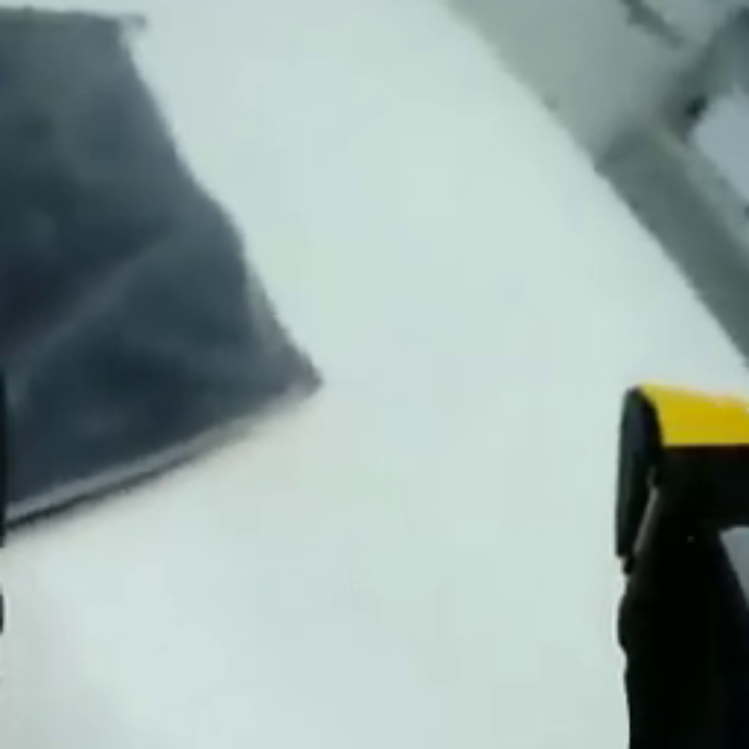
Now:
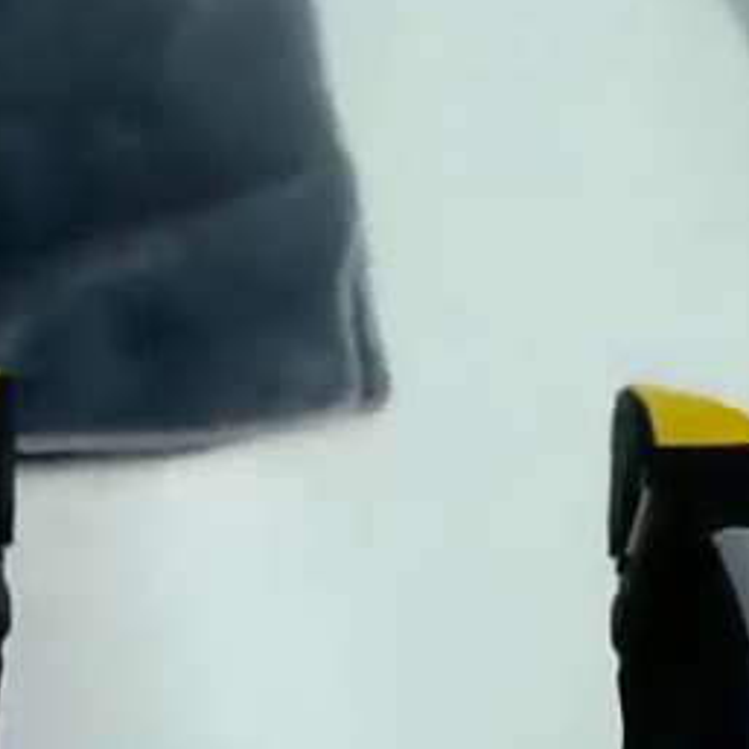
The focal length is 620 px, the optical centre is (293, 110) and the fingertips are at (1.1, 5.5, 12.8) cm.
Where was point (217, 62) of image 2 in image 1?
[90, 150]
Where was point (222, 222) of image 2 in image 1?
[139, 275]
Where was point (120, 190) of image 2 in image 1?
[47, 266]
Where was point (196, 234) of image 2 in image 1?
[121, 289]
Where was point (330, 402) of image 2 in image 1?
[281, 394]
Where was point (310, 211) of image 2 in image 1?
[206, 251]
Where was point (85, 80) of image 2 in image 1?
out of view
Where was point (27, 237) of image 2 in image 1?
out of view
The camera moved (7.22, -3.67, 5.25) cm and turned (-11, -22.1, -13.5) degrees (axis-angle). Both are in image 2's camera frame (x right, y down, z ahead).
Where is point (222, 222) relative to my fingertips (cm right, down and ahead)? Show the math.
In image 1: (139, 275)
Lens distortion: small
Without the rotation = (139, 275) rotated by (11, 22.1, 13.5) degrees = (363, 139)
Parallax in x = 363 - 222 = 141 px
Pixels from centre = 363 - 293 = 70 px
Depth = (focal length * move right - pixels from centre * move ahead) / parallax = (620 * 7.22 - 70 * 5.25) / 141 = (4476.4 - 367.5) / 141 = 4108.9 / 141 = 29.1 cm
Right of the camera ≈ -3.4 cm
Down from the camera ≈ 5.4 cm
Offset = (right, down, depth) - fingertips = (-3.4, 5.4, 29.1) - (1.1, 5.5, 12.8) = (-4.5, -0.1, 16.3) cm
Would closing now pinch that exact spot? no
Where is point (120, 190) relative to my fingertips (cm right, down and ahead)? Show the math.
In image 1: (47, 266)
Lens distortion: too large to triangulate
Depth ≈ 29.5 cm
Right of the camera ≈ -8.5 cm
Down from the camera ≈ 4.0 cm
Offset = (right, down, depth) - fingertips = (-8.5, 4.0, 29.5) - (1.1, 5.5, 12.8) = (-9.6, -1.5, 16.7) cm
Would closing now pinch that exact spot? no
